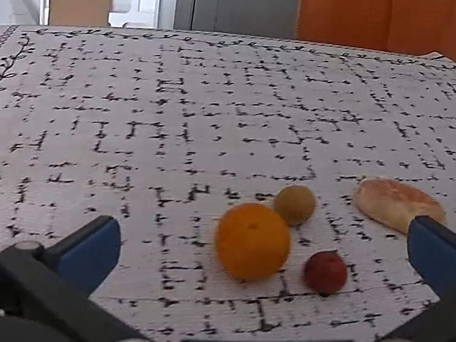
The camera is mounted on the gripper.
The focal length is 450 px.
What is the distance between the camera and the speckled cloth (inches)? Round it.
That's 12 in.
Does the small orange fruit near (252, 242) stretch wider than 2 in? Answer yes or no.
No
